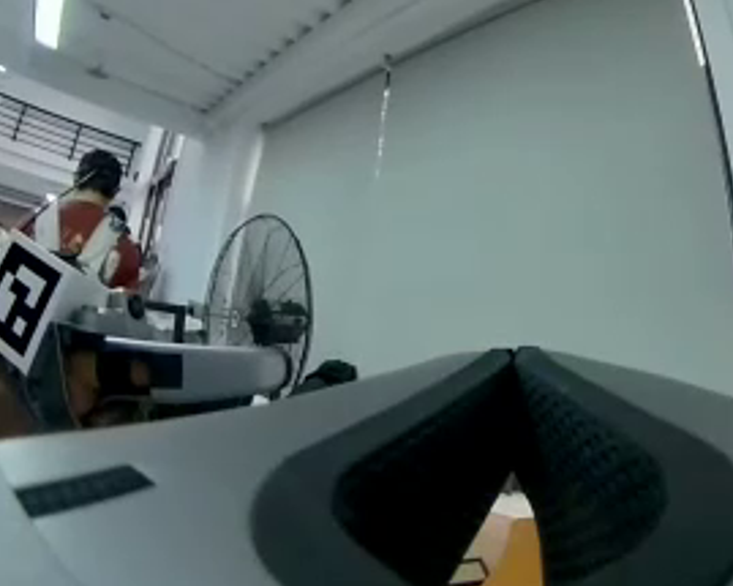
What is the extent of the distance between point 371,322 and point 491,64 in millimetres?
1442

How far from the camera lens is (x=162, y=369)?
22.7 centimetres

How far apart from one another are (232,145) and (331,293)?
1987mm

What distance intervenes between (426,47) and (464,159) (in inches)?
32.71

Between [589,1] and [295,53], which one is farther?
[295,53]

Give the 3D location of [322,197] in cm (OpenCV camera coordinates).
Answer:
(-29.5, -59.9, 271.9)

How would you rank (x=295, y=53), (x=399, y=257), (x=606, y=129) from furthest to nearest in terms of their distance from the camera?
(x=295, y=53) > (x=399, y=257) > (x=606, y=129)

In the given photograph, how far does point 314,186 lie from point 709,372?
2.489m

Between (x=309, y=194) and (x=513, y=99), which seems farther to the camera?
(x=309, y=194)

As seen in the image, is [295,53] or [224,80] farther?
[224,80]

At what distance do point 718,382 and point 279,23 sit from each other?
10.523 feet

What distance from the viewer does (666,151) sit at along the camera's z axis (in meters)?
1.066

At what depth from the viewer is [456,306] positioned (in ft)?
5.895

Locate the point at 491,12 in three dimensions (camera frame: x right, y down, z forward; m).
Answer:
(0.558, -1.393, 1.679)

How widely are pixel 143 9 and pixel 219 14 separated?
1.999ft

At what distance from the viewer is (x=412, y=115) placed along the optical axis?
2.096 meters

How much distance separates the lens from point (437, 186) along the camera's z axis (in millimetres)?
1913

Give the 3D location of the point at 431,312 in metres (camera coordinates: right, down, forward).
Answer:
(0.288, 0.091, 1.911)

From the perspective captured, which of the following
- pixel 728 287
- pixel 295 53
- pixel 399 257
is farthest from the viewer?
pixel 295 53

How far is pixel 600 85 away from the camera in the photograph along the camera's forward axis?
124.2cm

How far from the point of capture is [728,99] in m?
0.761

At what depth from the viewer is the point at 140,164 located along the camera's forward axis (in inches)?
212.98

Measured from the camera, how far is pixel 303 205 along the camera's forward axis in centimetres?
290.4
